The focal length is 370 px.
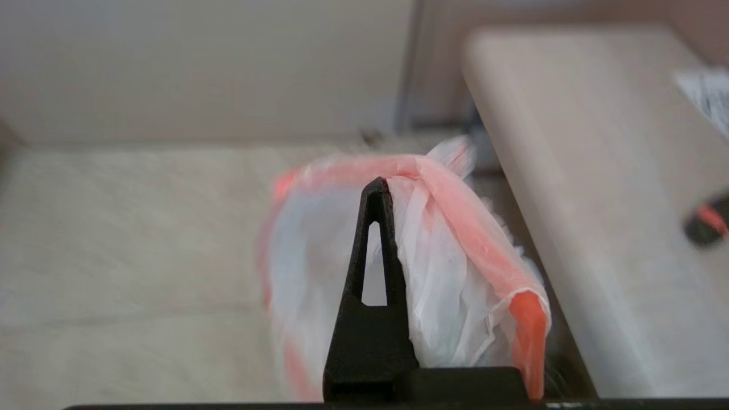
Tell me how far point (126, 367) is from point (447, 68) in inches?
34.87

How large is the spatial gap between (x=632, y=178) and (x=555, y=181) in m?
0.105

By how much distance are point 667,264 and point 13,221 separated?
1.197 meters

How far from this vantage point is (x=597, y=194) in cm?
44.3

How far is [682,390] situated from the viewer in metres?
0.338

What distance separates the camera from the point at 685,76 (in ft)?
1.912

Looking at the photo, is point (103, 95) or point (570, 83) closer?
point (570, 83)

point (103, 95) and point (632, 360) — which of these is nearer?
point (632, 360)

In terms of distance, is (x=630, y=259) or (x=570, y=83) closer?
(x=630, y=259)

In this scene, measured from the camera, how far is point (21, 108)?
31.80 inches

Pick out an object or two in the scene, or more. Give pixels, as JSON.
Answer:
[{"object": "full trash bag", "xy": [433, 267]}]

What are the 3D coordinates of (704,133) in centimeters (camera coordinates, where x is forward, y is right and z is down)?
(51.4, 49.0, -10.3)

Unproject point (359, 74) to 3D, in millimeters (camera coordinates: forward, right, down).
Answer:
(803, -11, -289)

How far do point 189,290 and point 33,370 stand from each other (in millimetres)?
289

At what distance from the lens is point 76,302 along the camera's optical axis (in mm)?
726

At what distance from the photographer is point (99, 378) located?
0.655m

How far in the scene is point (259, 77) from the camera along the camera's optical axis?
78.9 cm

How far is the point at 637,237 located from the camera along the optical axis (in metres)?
0.413
